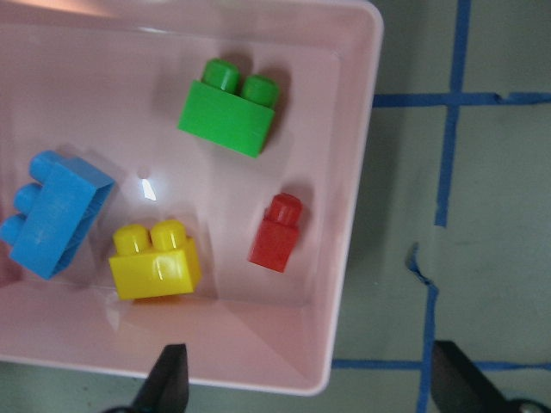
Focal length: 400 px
Input: how much do i slide the jaws over and up or down so they're lined up on the green two-stud block at (x=220, y=116)
No need to be exact. Answer in a sentence.
Output: 54mm to the left and 112mm up should do it.
Input: The blue block at (x=60, y=208), relative to the gripper: left side or right side? Answer in a sentence.
Output: I'm going with left.
Input: Robot self-check: advance 200mm in gripper direction; still short of the blue block at (x=60, y=208)?
Output: no
